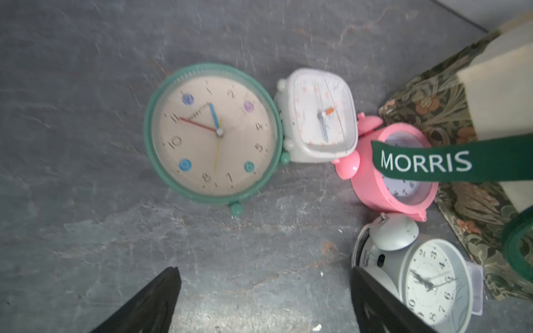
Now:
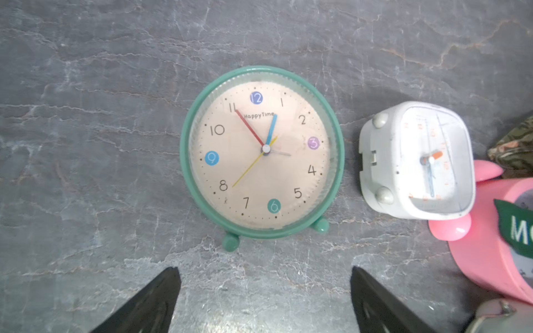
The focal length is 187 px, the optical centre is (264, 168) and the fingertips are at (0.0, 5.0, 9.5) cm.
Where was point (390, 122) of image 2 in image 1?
[287, 85]
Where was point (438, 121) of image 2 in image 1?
[326, 83]
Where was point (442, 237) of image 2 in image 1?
[344, 176]
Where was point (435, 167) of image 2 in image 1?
[329, 120]
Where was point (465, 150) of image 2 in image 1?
[349, 105]
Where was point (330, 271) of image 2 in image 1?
[259, 213]
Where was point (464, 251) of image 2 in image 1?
[358, 184]
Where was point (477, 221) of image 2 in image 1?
[364, 160]
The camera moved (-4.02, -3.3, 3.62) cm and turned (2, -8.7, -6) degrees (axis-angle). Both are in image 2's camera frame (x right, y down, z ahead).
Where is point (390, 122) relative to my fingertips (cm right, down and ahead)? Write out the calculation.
In image 1: (287, 85)
Lens distortion: small
With the camera's turn undone = (287, 85) rotated by (-2, 8.7, 6) degrees = (325, 94)
Disparity in x = 325 - 390 = -65 px
Pixels from centre = 325 - 264 = 61 px
Depth = (focal length * move right - pixels from centre * move ahead) / disparity = (187 * (-4.02) - 61 * 3.62) / (-65) = (-751.74 - 220.82) / (-65) = -972.56 / (-65) = 15.0 cm
Right of the camera: about 10.1 cm
Down from the camera: about -3.5 cm
Offset = (right, down, depth) - fingertips = (10.1, -3.5, 15.0) - (0.0, 5.0, 9.5) = (10.1, -8.5, 5.5) cm
Between the fingers? no
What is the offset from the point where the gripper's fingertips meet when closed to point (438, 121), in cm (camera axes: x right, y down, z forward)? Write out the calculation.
In image 1: (326, 83)
Lens distortion: small
With the camera's turn undone = (326, 83) rotated by (-2, 8.7, 6) degrees = (367, 94)
Disparity in x = 367 - 438 = -71 px
Pixels from centre = 367 - 264 = 103 px
Depth = (focal length * move right - pixels from centre * move ahead) / disparity = (187 * (-4.02) - 103 * 3.62) / (-71) = (-751.74 - 372.86) / (-71) = -1124.6 / (-71) = 15.8 cm
Right of the camera: about 14.8 cm
Down from the camera: about -3.7 cm
Offset = (right, down, depth) - fingertips = (14.8, -3.7, 15.8) - (0.0, 5.0, 9.5) = (14.8, -8.7, 6.3) cm
Between the fingers? no
